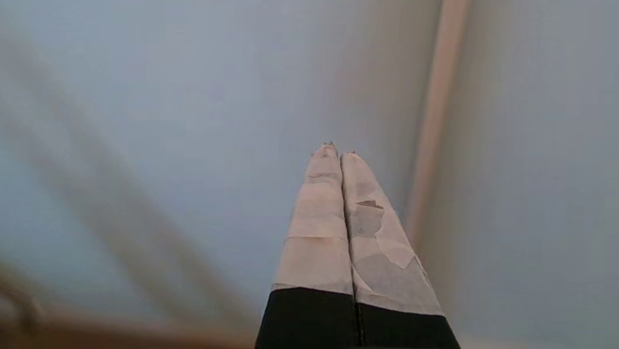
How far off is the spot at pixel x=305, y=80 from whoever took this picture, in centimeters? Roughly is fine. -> 32 cm
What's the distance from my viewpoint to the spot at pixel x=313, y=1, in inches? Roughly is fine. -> 11 in
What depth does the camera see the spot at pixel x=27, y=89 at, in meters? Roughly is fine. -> 0.36 m
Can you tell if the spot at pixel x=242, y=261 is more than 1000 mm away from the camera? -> no
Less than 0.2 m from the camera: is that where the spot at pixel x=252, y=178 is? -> no
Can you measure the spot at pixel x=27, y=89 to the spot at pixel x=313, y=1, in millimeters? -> 286 mm
